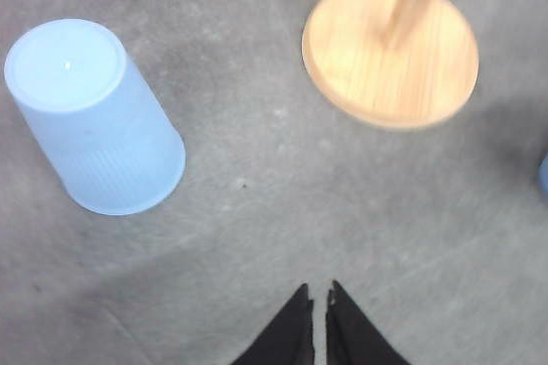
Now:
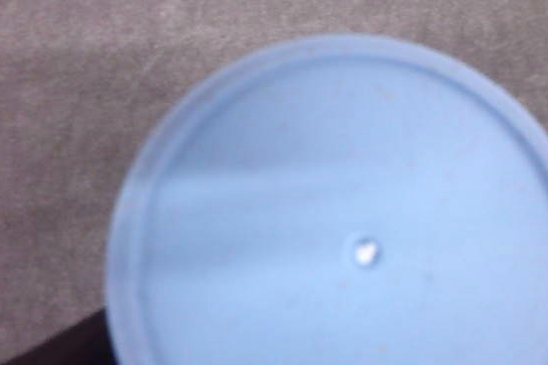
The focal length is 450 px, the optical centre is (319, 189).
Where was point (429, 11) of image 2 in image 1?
[160, 7]
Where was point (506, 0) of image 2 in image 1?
out of view
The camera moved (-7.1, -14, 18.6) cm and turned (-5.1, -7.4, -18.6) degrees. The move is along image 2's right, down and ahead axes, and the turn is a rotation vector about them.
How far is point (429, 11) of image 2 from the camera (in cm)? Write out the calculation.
Same point in image 1: (160, 7)
Lens distortion: small
Without the rotation = (160, 7) rotated by (5.1, 7.4, 18.6) degrees = (289, -68)
Parallax in x = 289 - 429 = -140 px
Pixels from centre = 289 - 319 = -30 px
Depth = (focal length * move right - pixels from centre * move ahead) / parallax = (450 * (-7.1) - (-30) * 18.6) / (-140) = (-3195 - (-558)) / (-140) = -2637 / (-140) = 18.8 cm
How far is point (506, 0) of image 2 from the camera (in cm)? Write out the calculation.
Same point in image 1: out of view, so can't triangulate
Depth by eye: about 20.0 cm
